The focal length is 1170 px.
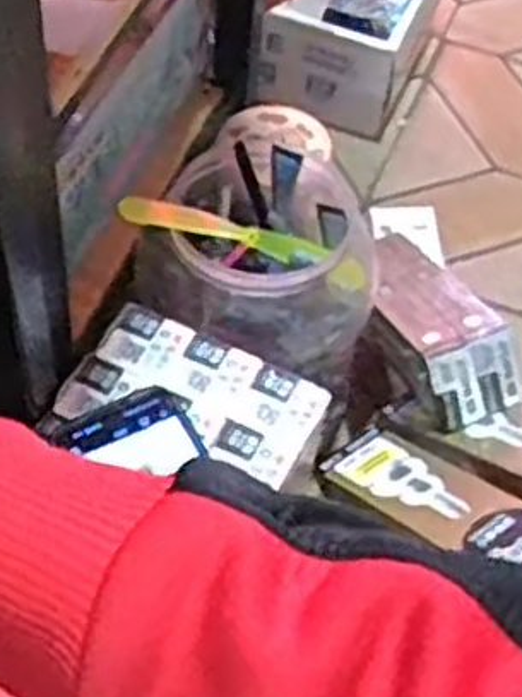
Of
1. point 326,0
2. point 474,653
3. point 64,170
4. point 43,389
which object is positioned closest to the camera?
point 474,653

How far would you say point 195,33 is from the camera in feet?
2.808

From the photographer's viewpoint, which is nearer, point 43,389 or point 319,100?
point 43,389

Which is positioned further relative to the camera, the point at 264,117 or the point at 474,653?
the point at 264,117

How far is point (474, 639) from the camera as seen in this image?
28.1cm

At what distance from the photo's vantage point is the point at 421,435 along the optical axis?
2.427ft

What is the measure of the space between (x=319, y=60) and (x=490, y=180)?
186mm

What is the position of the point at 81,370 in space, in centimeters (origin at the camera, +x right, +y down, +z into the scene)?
(-10.6, 1.3, 68.4)

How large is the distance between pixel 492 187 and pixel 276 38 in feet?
0.759

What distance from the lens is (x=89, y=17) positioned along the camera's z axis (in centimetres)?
59.7

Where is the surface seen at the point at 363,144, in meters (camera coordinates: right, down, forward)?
(0.091, -0.182, 1.048)

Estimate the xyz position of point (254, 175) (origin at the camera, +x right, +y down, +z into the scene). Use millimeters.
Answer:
(-5, -112, 760)

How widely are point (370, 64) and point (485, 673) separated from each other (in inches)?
30.96

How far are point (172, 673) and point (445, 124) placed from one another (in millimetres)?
867

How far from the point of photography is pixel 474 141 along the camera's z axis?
1.083 metres

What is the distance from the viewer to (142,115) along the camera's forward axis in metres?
0.809

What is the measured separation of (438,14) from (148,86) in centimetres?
44.9

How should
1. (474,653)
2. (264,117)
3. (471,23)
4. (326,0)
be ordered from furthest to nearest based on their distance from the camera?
(471,23), (326,0), (264,117), (474,653)

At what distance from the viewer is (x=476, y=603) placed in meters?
0.285

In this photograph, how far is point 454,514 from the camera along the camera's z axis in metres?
0.672

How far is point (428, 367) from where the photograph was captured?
72.3 centimetres

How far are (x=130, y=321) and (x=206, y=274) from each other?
5.5 cm

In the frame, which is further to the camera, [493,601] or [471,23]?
[471,23]
